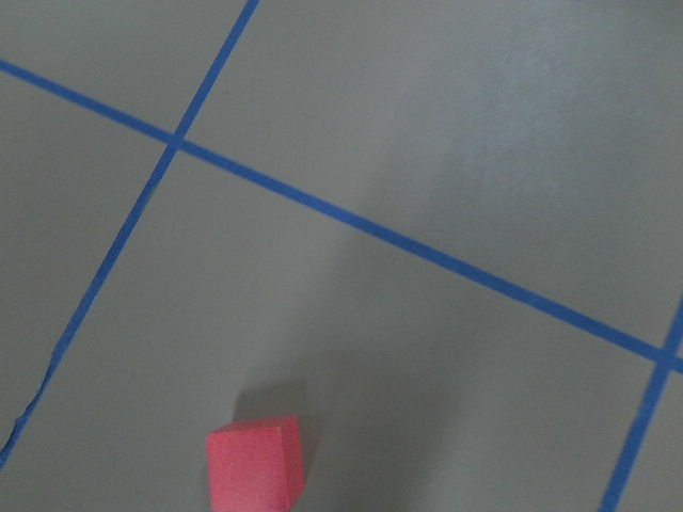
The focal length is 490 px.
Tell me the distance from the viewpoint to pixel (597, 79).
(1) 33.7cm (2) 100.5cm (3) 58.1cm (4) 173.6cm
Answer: 1
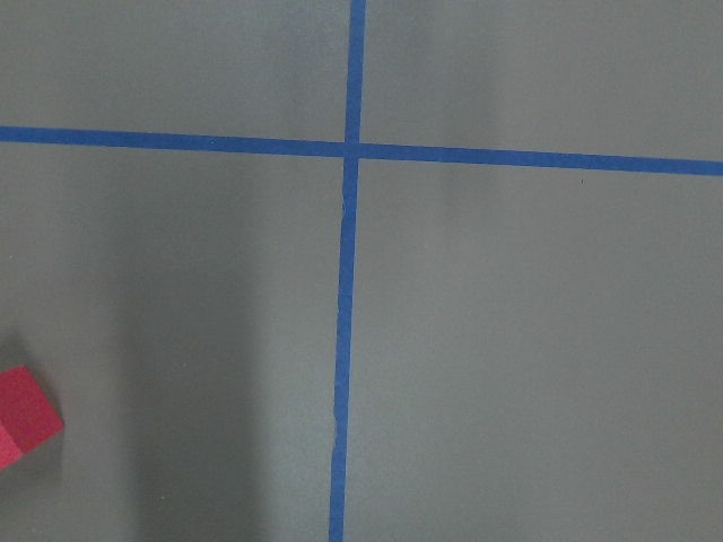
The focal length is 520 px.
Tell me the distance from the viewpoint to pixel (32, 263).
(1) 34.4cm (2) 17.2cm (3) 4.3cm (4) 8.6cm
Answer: 1
